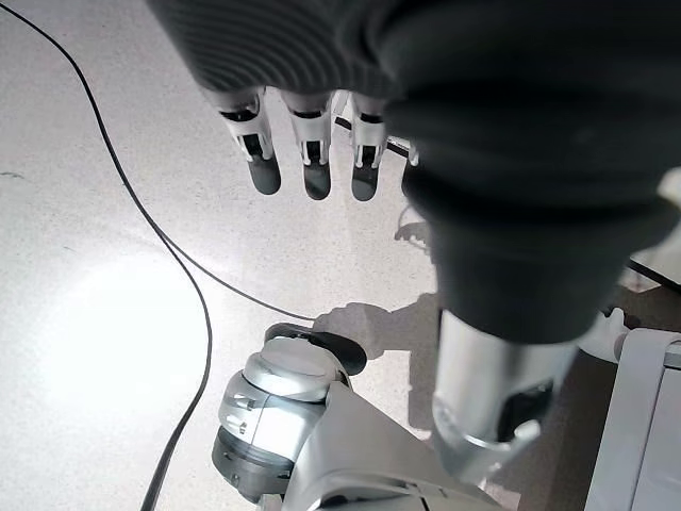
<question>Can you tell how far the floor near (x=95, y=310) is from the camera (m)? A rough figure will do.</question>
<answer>0.60 meters</answer>
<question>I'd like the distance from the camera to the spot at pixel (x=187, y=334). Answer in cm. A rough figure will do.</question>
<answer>60 centimeters</answer>
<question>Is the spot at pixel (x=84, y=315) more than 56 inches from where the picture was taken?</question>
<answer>nope</answer>
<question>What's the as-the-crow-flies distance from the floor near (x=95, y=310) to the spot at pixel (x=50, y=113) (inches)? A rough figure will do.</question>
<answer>15 inches</answer>
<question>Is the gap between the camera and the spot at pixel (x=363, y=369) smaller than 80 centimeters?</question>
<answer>yep</answer>
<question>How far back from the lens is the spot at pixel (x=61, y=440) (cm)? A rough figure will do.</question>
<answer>58 centimeters</answer>
